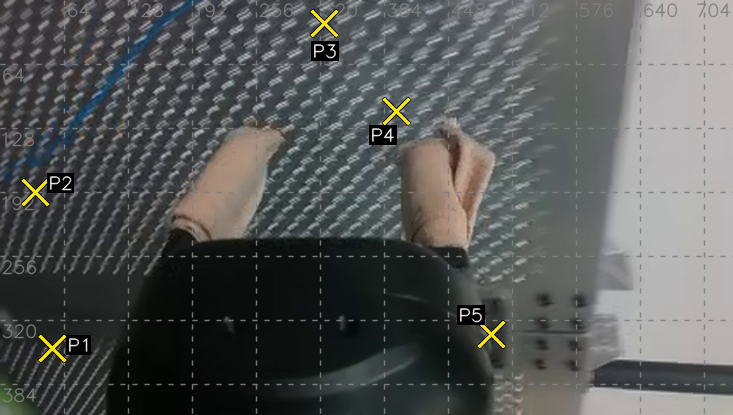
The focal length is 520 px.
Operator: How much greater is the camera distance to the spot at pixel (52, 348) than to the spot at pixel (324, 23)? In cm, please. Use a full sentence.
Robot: The spot at pixel (52, 348) is more remote from the camera than the spot at pixel (324, 23) by 33.1 centimeters.
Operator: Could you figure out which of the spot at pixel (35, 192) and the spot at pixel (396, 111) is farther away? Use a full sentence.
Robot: As for the spot at pixel (35, 192) and the spot at pixel (396, 111), the farther away is the spot at pixel (35, 192).
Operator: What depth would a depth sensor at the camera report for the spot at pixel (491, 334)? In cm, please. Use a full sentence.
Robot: The spot at pixel (491, 334) appears at a camera distance of 50.1 centimeters.
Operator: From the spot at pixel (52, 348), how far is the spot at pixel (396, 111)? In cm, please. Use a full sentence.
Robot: The real-world distance between the spot at pixel (52, 348) and the spot at pixel (396, 111) is approximately 59.0 centimeters.
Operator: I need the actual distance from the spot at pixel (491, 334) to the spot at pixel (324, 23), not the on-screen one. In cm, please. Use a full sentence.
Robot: Measured in 3D, the distance from the spot at pixel (491, 334) to the spot at pixel (324, 23) is 32.5 centimeters.
